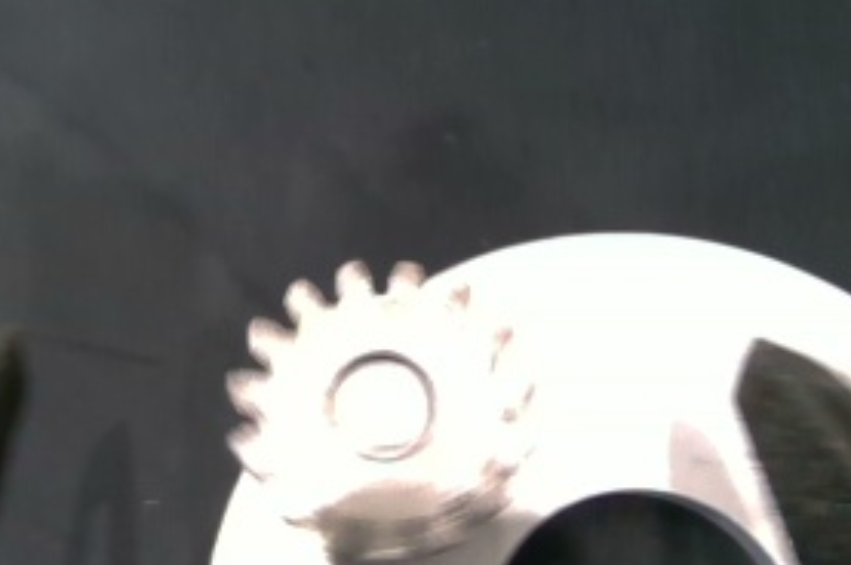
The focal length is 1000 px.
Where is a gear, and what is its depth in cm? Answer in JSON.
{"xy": [382, 443], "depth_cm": 13.7}
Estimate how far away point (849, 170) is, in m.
0.177
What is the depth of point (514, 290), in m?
0.168
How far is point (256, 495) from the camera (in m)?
0.163
